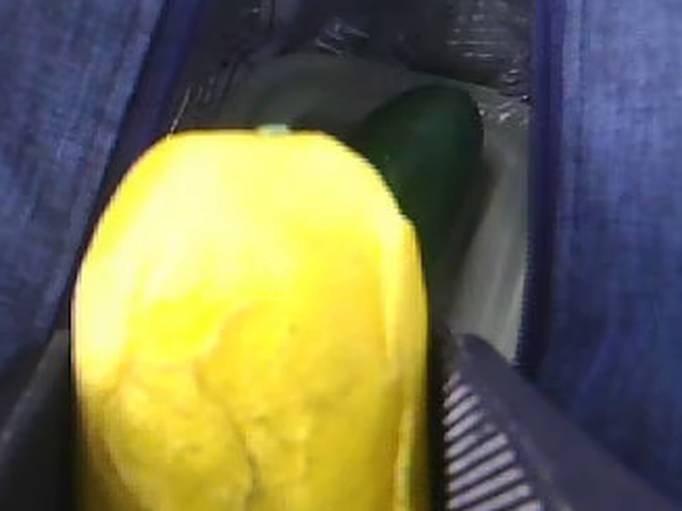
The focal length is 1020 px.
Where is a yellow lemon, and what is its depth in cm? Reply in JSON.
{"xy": [253, 441], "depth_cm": 9.9}
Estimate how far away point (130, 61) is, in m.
0.147
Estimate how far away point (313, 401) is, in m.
0.100
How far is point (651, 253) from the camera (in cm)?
14.4
